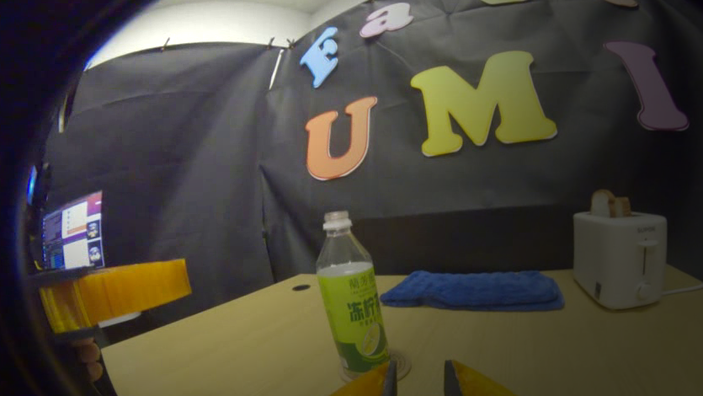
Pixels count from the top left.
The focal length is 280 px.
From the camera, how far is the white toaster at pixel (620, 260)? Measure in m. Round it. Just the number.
0.23
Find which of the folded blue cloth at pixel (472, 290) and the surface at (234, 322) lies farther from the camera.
surface at (234, 322)
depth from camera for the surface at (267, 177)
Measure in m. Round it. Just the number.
1.16
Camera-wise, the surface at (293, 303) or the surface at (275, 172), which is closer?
surface at (293, 303)
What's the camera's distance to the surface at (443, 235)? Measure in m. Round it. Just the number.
0.66
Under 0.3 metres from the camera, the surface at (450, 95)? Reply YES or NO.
NO
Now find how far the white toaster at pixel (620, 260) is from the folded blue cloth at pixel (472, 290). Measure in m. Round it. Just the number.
0.29
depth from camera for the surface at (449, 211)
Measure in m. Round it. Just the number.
0.65
